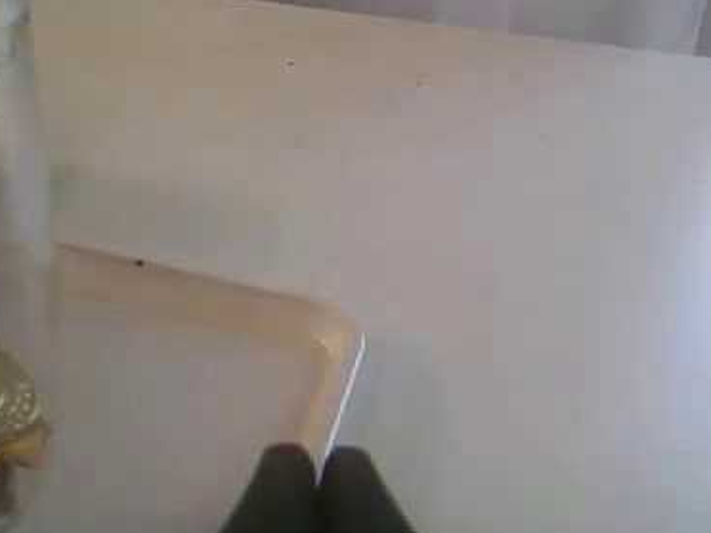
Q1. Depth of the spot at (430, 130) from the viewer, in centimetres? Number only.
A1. 56.8

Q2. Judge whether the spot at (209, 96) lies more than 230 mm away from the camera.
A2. yep

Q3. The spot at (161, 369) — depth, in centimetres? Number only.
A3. 36.5

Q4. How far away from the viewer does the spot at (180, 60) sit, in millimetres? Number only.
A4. 615

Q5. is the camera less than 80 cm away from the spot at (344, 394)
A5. yep

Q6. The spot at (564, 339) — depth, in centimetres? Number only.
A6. 41.0

